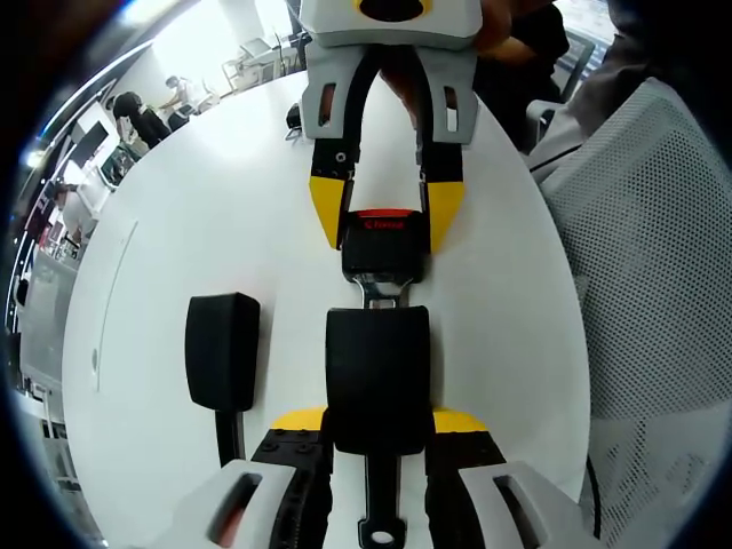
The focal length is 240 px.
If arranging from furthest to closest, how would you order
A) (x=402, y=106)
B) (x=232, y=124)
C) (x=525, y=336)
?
(x=232, y=124)
(x=402, y=106)
(x=525, y=336)

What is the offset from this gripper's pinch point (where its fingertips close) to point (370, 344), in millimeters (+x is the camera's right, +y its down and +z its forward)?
(-6, -35, -11)

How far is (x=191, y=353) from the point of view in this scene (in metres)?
0.119

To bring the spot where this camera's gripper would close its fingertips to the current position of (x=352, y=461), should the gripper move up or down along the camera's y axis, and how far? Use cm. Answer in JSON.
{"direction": "down", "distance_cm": 4.0}

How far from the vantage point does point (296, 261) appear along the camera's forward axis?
0.544 ft

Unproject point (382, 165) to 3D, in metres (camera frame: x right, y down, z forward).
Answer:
(0.006, -0.110, 0.192)

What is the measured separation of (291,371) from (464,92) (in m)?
0.195

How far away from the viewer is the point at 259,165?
22.1cm

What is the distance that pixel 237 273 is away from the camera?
169 mm

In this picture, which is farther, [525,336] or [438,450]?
[525,336]

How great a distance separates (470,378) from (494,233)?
3.96 inches

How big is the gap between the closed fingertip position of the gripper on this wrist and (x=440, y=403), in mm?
34

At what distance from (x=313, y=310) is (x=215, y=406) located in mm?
92

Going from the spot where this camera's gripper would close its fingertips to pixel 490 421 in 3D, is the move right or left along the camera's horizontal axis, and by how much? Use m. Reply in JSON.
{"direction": "right", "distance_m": 0.062}

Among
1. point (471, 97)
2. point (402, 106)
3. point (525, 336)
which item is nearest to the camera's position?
point (471, 97)

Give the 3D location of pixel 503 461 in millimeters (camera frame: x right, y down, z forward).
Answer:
(42, 56, 57)

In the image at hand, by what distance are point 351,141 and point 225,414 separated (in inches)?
7.16

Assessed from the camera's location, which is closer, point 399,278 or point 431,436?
point 431,436

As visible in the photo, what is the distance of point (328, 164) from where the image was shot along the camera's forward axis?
119mm

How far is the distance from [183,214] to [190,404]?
219 mm

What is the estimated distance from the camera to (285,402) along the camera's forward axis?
131mm

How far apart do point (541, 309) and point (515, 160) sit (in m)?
0.151

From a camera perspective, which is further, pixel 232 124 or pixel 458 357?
pixel 232 124

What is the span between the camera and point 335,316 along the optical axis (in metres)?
0.116

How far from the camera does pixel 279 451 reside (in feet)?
0.216

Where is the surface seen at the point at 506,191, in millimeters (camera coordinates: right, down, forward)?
(108, -83, 169)

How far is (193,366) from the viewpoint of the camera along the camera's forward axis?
0.117 m
